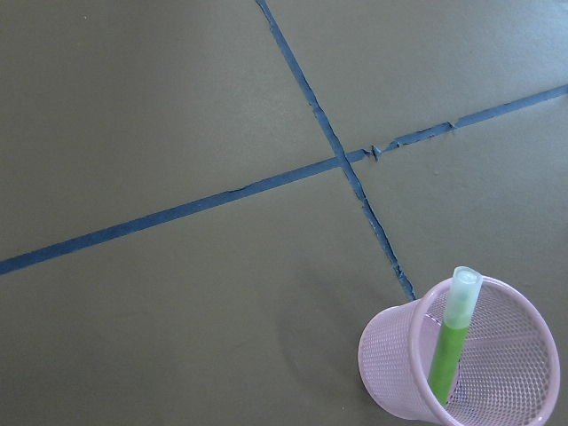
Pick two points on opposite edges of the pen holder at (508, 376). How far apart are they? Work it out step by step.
True size ≈ 12.6 cm
Edge pixels: (358, 351), (556, 351)
Size in the image = 556 - 358 = 198 px
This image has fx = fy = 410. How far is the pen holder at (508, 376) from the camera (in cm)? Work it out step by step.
Distance = focal length · true size / size in the image = 410 · 12.6 / 198 = 26.1 cm
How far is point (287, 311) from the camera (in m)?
0.317
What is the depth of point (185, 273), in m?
0.315
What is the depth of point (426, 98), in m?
0.420
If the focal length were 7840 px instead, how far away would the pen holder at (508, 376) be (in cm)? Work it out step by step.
Distance = focal length · true size / size in the image = 7840 · 12.6 / 198 = 498.9 cm
